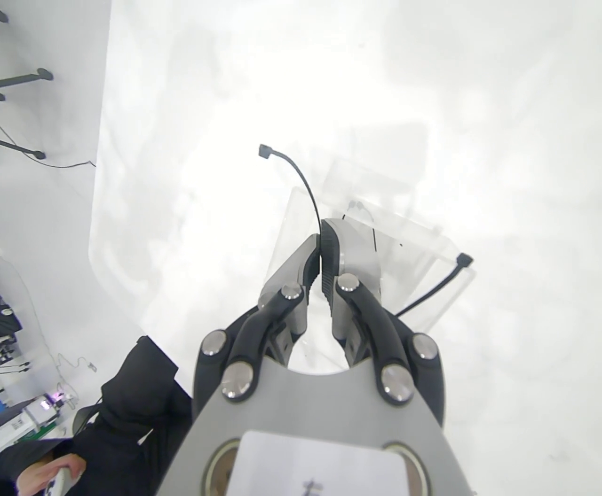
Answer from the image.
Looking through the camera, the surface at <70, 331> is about 227.8 centimeters away.
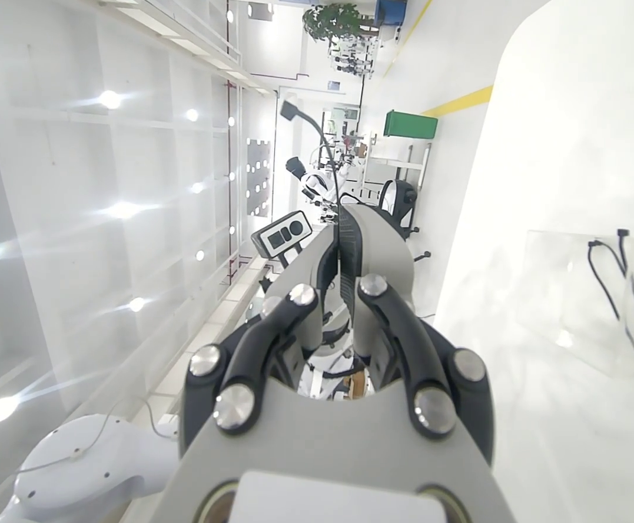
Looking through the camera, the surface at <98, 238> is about 428.6 centimeters away.
